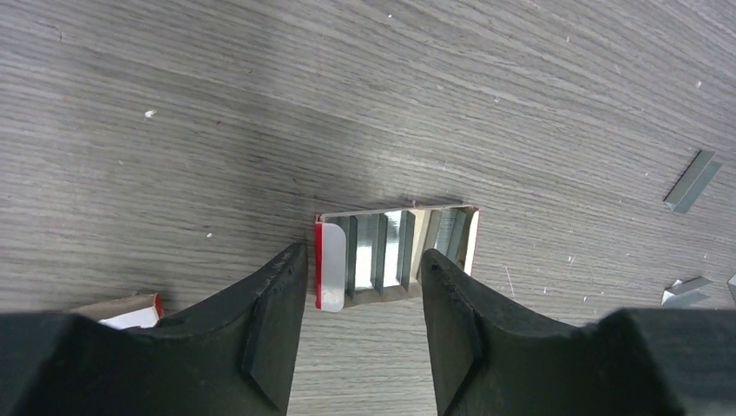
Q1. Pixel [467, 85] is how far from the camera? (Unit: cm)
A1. 15.3 cm

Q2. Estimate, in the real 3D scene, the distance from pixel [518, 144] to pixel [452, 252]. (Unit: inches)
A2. 2.3 in

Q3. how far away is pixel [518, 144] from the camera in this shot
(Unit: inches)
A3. 6.7 in

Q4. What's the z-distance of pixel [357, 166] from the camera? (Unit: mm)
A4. 148 mm

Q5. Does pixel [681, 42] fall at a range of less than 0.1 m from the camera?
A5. No

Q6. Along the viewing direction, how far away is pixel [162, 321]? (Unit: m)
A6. 0.076 m

